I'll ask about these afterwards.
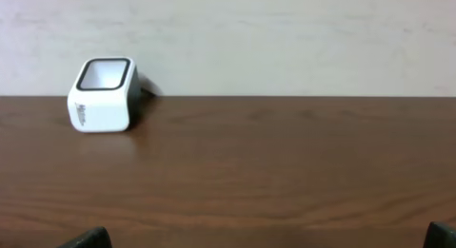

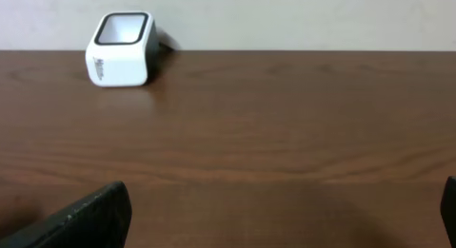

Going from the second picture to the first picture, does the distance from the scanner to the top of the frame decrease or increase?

increase

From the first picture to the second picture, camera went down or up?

down

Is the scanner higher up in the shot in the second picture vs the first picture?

yes

